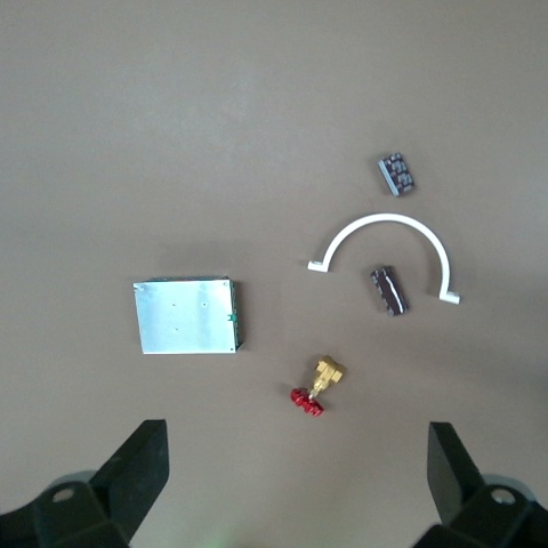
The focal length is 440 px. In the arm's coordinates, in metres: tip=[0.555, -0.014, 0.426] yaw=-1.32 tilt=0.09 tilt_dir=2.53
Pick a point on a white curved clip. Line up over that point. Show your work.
White curved clip: at (379, 217)
Spot straight below the gripper: (340, 277)
Error right in the picture: about 0.050 m
Error up in the picture: about 0.079 m
Picture right, in the arm's axes = (cos(yaw), sin(yaw)) = (cos(-1.32), sin(-1.32)) = (0.248, -0.969)
Picture up, in the arm's axes = (-sin(yaw), cos(yaw)) = (0.969, 0.248)
Move = error right * picture right + error up * picture up = 0.050 * (0.248, -0.969) + 0.079 * (0.969, 0.248) = (0.089, -0.029) m
Goal = tip + move = (0.555, -0.014) + (0.089, -0.029) = (0.644, -0.043) m
Length of the move = sqrt(0.089^2 + (-0.029)^2) = 0.094 m
Lined up already (within 0.02 m)? 0.094 >= 0.02, so no
